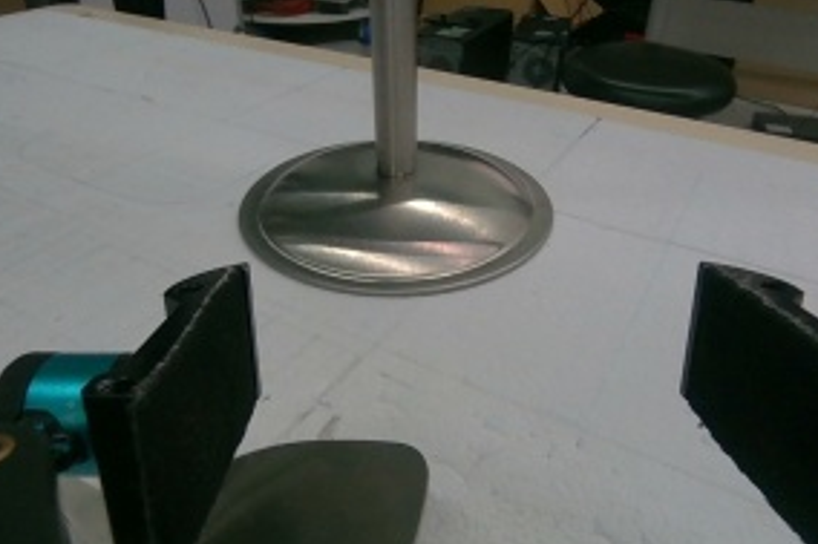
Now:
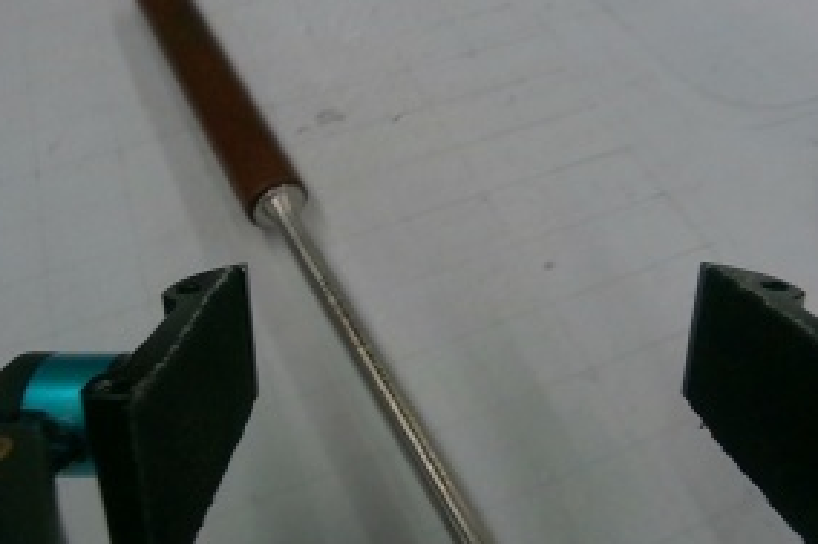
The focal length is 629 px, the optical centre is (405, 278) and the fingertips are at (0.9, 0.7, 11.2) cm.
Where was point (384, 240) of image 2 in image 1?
out of view
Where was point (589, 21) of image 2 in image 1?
[70, 192]
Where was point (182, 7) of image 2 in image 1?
out of view
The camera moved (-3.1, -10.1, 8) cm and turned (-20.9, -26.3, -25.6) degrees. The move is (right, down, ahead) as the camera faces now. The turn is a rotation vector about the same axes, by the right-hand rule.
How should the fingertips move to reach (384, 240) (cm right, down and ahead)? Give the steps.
Same point in image 1: out of view, so can't triangulate
Depth by eye ≈ 16.9 cm
Right of the camera = (x − centre x) × depth / focal length = (384 − 405) × 16.9 / 629 = -0.6 cm
Down from the camera = (y − centre y) × depth / focal length = (240 − 278) × 16.9 / 629 = -1.0 cm
From the fingertips = (right, down, depth) − fingertips = (-0.6, -1.0, 16.9) − (0.9, 0.7, 11.2) = (-1.5, -1.7, 5.7) cm
Would the fingertips close on that exact spot? no
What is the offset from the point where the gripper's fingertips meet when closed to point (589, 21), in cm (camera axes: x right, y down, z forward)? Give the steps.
Same point in image 1: (70, 192)
Lens distortion: small
Corrected for the turn = (70, 192) rotated by (20.9, 26.3, 25.6) degrees = (479, -122)
Parallax in y = -122 − 21 = -143 px
Pixels from centre = -122 − 278 = -400 px
Depth = (focal length × move down − pixels from centre × move ahead) / parallax = (629 × (-10.1) − (-400) × 8) / (-143) = (-6352.9 − (-3200)) / (-143) = -3152.9 / (-143) = 22.0 cm
Right of the camera = (x − centre x) × depth / focal length = (589 − 405) × 22.0 / 629 = 6.4 cm
Down from the camera = (y − centre y) × depth / focal length = (21 − 278) × 22.0 / 629 = -9.0 cm
From the fingertips = (right, down, depth) − fingertips = (6.4, -9.0, 22.0) − (0.9, 0.7, 11.2) = (5.5, -9.7, 10.8) cm
Would the fingertips close on that exact spot? no
